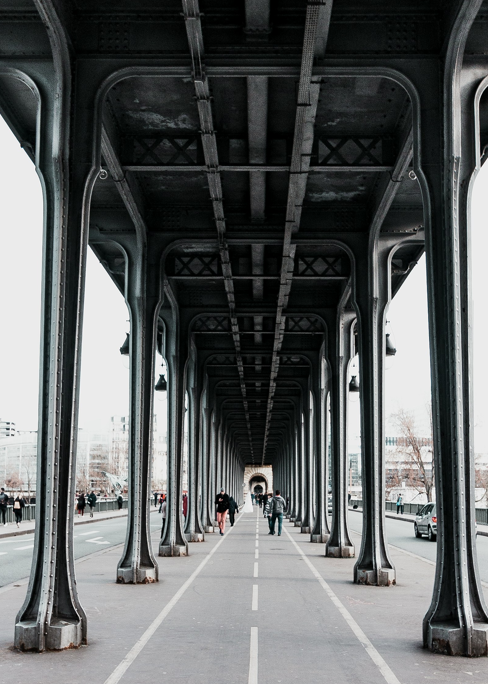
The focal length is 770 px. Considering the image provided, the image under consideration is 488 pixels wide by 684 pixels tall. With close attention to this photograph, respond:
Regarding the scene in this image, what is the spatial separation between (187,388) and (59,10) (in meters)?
27.3

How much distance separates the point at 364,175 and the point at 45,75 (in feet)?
28.1

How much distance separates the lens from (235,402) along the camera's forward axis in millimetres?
55317

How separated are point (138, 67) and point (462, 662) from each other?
30.4ft

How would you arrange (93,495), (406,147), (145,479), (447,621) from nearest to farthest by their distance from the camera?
(447,621) → (406,147) → (145,479) → (93,495)

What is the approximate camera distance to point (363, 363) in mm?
19639

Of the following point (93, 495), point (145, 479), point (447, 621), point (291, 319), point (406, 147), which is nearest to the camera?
point (447, 621)

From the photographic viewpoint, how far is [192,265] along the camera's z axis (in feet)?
77.5

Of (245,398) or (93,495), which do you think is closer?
(245,398)

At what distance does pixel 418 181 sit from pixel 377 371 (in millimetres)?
8173

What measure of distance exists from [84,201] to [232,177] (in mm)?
7395

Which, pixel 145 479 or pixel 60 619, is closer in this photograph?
pixel 60 619

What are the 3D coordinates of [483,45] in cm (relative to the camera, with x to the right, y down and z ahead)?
(336, -407, 1138)

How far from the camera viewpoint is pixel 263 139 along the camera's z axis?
15.1 metres

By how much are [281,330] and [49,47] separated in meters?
17.6

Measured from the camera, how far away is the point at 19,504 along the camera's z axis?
144ft

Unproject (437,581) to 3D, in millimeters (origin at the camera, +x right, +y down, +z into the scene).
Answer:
(2724, 3364, 10351)

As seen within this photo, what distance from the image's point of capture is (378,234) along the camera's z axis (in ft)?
64.0

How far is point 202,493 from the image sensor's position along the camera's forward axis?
38.6 meters

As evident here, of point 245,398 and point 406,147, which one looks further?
point 245,398

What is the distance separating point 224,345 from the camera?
35.6 metres

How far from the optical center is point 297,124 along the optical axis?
12962mm

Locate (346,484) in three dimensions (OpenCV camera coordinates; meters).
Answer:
(3.60, 5.03, 26.47)
